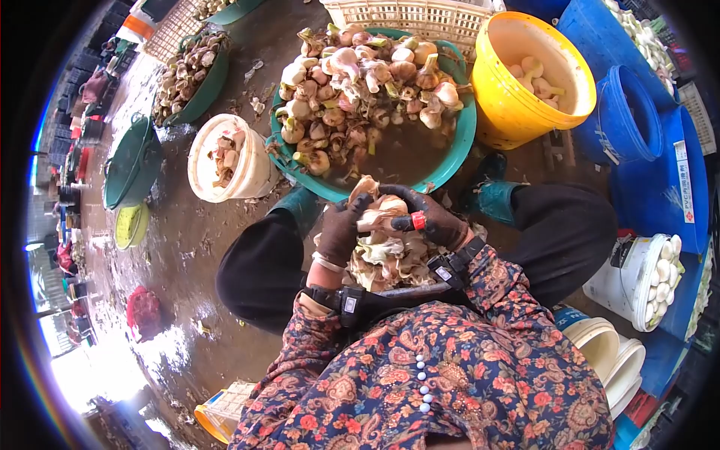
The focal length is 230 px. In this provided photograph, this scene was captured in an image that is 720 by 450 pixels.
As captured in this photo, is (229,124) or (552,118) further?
(229,124)

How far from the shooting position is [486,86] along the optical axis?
0.396m

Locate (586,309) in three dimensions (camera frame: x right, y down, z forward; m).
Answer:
(0.882, 0.348, 0.634)

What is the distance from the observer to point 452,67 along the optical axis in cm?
48.3

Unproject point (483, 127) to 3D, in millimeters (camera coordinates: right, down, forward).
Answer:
(301, -290, 580)

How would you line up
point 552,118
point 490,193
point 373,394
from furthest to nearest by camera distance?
point 490,193 → point 552,118 → point 373,394

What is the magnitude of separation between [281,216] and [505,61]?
708 mm

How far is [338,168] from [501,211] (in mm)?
413

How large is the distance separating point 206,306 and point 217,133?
796mm

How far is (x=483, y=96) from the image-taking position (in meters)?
0.440

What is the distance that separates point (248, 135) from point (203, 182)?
0.245 metres

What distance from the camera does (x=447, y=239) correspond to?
35.9 cm

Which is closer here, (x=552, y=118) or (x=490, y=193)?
(x=552, y=118)

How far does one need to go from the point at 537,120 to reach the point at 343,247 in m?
0.456

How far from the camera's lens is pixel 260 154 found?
1.842 feet

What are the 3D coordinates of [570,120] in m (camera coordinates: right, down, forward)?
(0.388, -0.217, 0.308)

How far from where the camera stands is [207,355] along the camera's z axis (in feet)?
2.903

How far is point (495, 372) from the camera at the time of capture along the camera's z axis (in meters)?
0.151

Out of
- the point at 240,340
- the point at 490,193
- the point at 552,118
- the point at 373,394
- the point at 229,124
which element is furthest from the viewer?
the point at 240,340

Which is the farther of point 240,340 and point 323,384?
point 240,340

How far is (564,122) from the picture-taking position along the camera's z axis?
31.7cm

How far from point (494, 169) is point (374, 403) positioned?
0.626 metres

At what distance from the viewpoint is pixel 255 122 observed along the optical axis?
0.721 m
